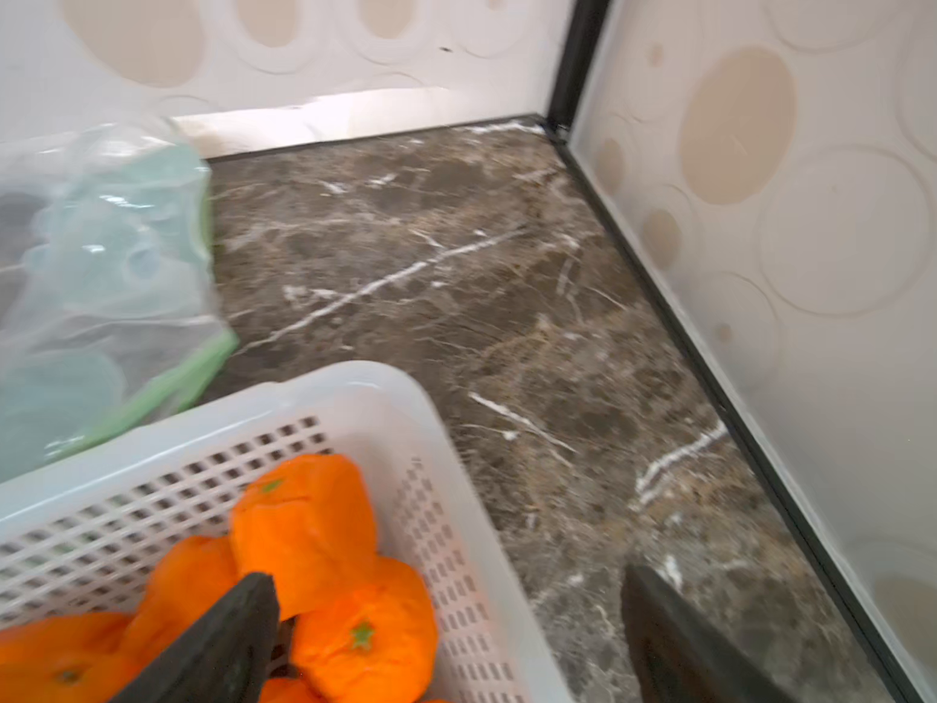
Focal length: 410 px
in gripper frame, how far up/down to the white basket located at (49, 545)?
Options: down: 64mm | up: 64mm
down: 64mm

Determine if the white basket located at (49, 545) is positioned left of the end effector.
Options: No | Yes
Yes

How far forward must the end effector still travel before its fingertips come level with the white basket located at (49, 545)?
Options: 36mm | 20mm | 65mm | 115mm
65mm

